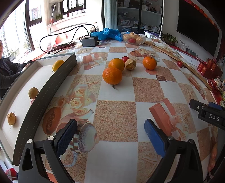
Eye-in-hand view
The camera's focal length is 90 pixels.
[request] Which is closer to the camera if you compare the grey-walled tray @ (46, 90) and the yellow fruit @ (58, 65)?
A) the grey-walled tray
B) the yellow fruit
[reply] A) the grey-walled tray
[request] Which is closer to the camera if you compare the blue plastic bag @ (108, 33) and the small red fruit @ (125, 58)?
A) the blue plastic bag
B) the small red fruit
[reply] B) the small red fruit
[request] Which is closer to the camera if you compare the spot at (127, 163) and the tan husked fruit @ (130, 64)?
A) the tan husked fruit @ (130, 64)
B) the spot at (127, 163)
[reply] B) the spot at (127, 163)
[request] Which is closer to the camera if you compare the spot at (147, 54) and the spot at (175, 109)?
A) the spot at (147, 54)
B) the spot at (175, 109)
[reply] B) the spot at (175, 109)
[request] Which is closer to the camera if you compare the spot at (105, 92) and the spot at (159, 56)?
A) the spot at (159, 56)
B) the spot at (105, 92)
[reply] B) the spot at (105, 92)
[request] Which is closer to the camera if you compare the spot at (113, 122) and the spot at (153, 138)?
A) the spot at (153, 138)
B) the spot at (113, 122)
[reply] A) the spot at (153, 138)
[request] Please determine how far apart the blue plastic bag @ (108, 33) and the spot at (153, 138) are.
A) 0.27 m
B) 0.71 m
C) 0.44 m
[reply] C) 0.44 m
